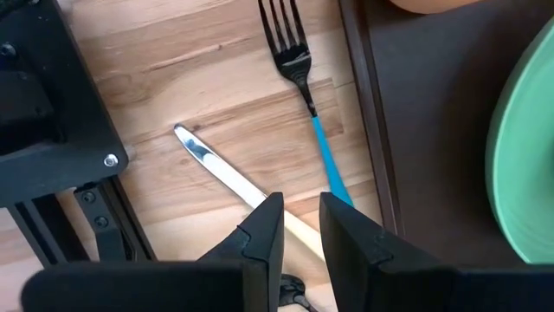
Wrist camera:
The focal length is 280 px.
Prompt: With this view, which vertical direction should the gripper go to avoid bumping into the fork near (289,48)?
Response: down

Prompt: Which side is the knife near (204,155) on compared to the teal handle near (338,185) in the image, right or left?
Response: left

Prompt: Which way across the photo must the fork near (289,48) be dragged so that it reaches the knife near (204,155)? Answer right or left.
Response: left

